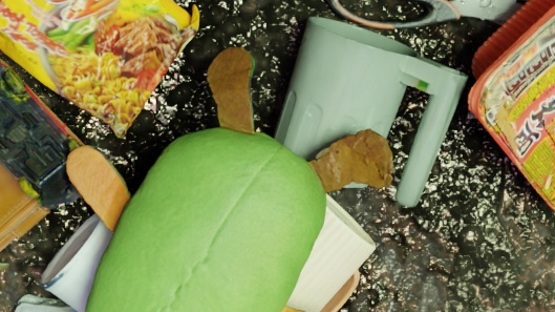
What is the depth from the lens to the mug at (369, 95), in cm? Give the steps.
Edges: (290, 78), (443, 140)
True span parallel to the image plane ~ 11.7 cm
Span in the image = sqrt((443 - 290)**2 + (140 - 78)**2) = 165 px
Focal length ~ 960 px
Depth = focal length * true span / span in the image = 960 * 11.7 / 165 = 68.1 cm
